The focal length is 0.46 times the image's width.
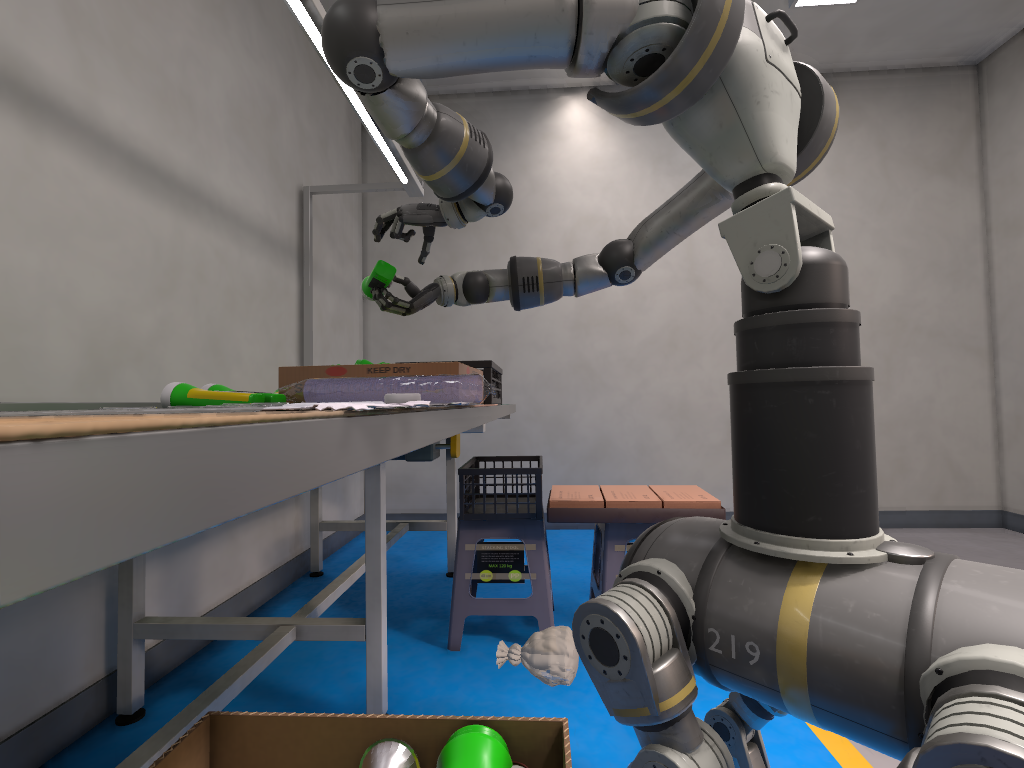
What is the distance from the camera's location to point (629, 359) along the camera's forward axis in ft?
9.709

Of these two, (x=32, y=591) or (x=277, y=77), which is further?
(x=277, y=77)

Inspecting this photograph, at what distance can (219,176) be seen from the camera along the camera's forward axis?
171.1 cm

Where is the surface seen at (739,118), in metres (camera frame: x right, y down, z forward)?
(0.289, -0.338, 0.627)

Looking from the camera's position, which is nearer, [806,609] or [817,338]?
[806,609]

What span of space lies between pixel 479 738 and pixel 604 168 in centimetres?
316.1

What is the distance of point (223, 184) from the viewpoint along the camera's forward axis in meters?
1.731

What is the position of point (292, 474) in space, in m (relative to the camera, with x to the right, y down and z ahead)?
(-0.102, 0.042, 0.229)

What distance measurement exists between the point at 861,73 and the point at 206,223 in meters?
3.612

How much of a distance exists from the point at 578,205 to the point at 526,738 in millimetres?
3017

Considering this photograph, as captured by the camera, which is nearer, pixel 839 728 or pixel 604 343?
pixel 839 728

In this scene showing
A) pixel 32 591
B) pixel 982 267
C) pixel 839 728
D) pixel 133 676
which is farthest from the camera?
pixel 982 267

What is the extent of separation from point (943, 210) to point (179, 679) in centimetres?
419.7

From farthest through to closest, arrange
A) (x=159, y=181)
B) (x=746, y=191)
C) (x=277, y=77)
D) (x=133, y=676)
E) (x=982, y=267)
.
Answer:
(x=982, y=267)
(x=277, y=77)
(x=159, y=181)
(x=133, y=676)
(x=746, y=191)

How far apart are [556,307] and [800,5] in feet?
6.123

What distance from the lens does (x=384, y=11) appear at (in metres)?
0.539

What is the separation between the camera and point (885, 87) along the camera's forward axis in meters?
2.929

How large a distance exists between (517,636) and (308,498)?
48.57 inches

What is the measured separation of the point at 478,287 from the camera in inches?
40.30

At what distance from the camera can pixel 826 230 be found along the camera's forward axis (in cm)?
67.1

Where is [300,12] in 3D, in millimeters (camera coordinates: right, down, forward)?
(-498, -875, 1162)

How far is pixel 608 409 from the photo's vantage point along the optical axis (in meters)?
2.956

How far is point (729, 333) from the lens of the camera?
293.0 centimetres
